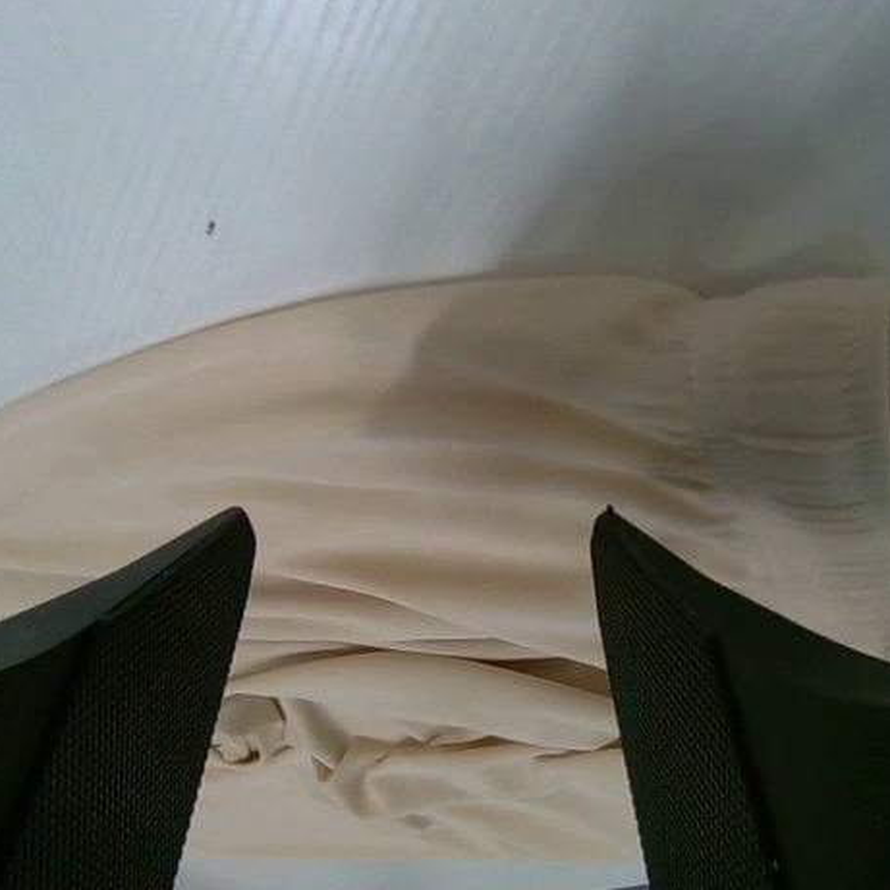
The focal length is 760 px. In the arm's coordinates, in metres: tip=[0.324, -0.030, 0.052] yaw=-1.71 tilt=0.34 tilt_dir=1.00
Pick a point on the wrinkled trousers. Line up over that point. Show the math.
Wrinkled trousers: pixel (472, 408)
Going straight down, the gripper lands at: (481, 394)
Offset right in the picture ~ -0.002 m
Offset up in the picture ~ -0.005 m
Picture right, in the arm's axes = (cos(yaw), sin(yaw)) = (cos(-1.71), sin(-1.71)) = (-0.139, -0.990)
Picture up, in the arm's axes = (-sin(yaw), cos(yaw)) = (0.990, -0.139)
Move = offset right * picture right + offset up * picture up = -0.002 * (-0.139, -0.990) + (-0.005) * (0.990, -0.139) = (-0.005, 0.003) m
Goal = tip + move = (0.324, -0.030) + (-0.005, 0.003) = (0.319, -0.027) m
Length of the move = sqrt((-0.005)**2 + 0.003**2) = 0.006 m
Lined up already (within 0.02 m)? 0.006 < 0.02, so yes
